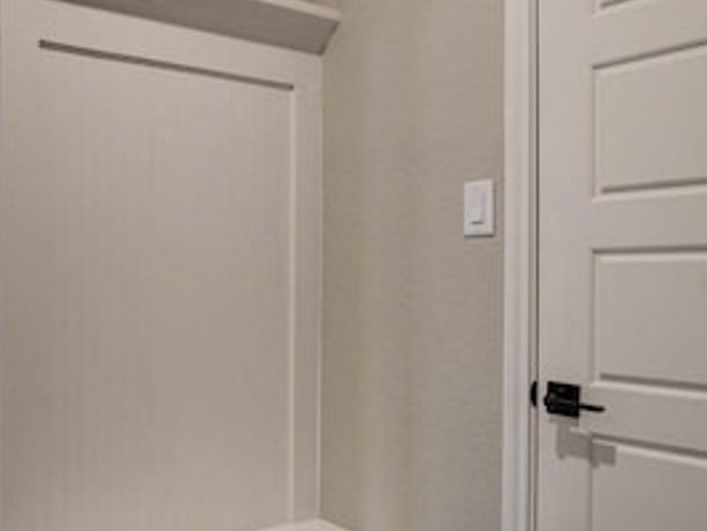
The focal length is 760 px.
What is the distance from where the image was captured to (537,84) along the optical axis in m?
1.80

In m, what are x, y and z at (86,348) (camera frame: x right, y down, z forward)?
(-0.63, 0.20, 1.71)

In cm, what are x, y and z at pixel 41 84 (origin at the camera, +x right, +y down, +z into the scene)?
(-71, -42, 162)

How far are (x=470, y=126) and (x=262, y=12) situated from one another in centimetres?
62

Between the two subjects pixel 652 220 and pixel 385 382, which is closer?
pixel 652 220

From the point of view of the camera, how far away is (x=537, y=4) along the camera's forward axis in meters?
1.80

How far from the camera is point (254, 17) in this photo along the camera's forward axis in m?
2.01

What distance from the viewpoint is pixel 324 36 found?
219 centimetres

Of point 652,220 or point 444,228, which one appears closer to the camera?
point 652,220

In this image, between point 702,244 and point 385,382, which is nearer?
point 702,244

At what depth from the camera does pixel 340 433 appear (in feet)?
7.10

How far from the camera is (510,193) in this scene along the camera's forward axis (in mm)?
1814

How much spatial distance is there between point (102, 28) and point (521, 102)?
966 millimetres

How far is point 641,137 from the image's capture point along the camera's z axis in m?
1.66

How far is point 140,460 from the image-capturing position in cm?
181

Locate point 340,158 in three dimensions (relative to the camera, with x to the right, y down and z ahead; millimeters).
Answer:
(-55, -299, 2182)

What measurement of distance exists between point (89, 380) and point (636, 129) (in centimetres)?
127

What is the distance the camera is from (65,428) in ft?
5.46

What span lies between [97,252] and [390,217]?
0.77 m

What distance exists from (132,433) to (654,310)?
3.78 feet

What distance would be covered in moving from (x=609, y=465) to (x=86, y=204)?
1.25 meters
